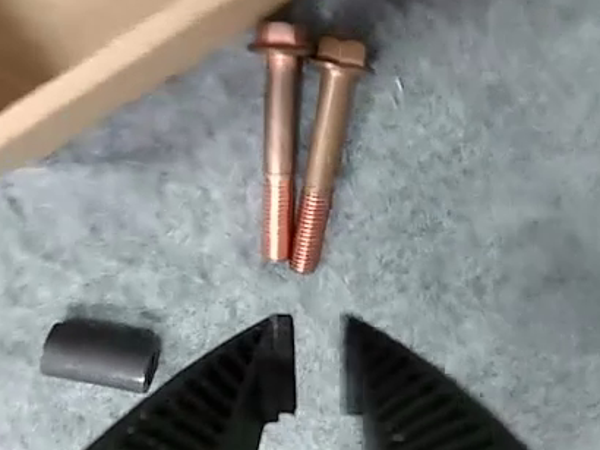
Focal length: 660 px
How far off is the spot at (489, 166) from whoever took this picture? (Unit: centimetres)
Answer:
19.9
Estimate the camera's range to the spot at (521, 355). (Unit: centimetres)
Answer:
21.2
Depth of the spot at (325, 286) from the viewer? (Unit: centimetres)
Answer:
21.2
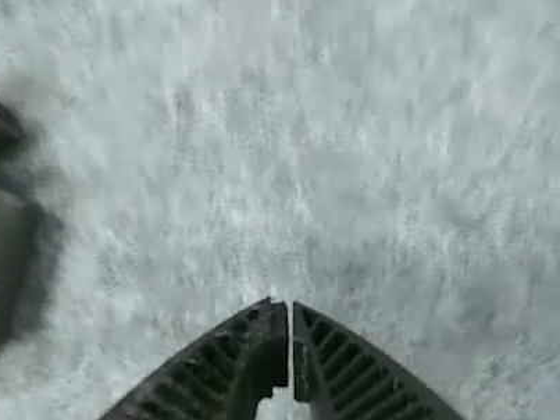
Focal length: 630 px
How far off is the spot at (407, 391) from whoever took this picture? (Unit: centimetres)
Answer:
10.6
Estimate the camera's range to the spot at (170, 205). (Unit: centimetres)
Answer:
15.6
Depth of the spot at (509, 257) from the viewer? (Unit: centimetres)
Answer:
14.9
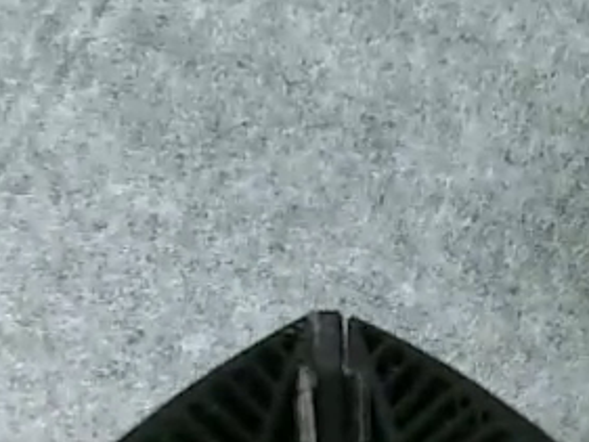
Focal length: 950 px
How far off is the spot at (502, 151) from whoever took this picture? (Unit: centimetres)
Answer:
22.0
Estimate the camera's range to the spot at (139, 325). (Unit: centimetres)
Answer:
22.6
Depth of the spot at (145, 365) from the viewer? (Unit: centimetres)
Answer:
22.8
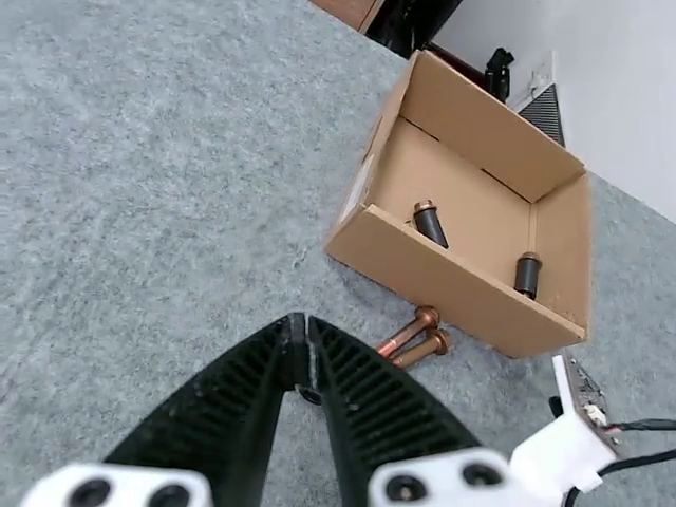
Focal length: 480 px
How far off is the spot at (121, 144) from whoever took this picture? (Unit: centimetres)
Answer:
31.5
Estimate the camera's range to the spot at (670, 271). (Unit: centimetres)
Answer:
47.1
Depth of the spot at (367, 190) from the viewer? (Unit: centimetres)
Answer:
29.1
